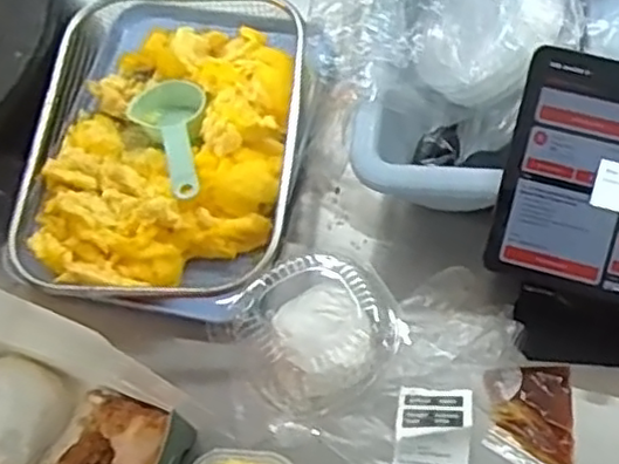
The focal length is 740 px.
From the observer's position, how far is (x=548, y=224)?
20.10 inches

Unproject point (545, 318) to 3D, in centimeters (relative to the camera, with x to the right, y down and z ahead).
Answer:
(18.6, 6.8, 55.5)

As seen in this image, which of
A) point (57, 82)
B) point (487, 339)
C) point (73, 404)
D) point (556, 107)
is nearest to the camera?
point (556, 107)

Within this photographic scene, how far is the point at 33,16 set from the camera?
717 millimetres

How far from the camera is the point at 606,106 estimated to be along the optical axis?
49.3cm

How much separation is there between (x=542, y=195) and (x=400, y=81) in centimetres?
16.0

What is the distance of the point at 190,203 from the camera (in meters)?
0.633

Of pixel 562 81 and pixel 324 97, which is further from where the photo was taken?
pixel 324 97

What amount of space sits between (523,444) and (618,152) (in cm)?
22.7

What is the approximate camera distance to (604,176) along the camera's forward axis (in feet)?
1.619

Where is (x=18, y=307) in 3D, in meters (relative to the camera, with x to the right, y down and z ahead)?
(-0.222, 0.061, 0.629)

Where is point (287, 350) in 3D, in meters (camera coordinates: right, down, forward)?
(-0.013, 0.089, 0.556)

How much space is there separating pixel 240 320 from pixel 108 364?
0.467 ft

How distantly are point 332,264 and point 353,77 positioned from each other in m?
0.146

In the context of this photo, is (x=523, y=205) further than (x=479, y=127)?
No

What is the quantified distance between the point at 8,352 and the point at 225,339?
0.172 metres

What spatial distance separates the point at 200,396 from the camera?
0.617m

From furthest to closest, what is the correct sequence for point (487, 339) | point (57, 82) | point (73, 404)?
point (57, 82), point (73, 404), point (487, 339)

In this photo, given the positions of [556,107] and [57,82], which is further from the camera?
[57,82]

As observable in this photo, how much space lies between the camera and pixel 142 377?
0.601 meters

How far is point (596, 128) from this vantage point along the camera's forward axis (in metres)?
0.496

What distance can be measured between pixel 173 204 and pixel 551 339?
321 mm

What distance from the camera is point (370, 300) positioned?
1.751 feet
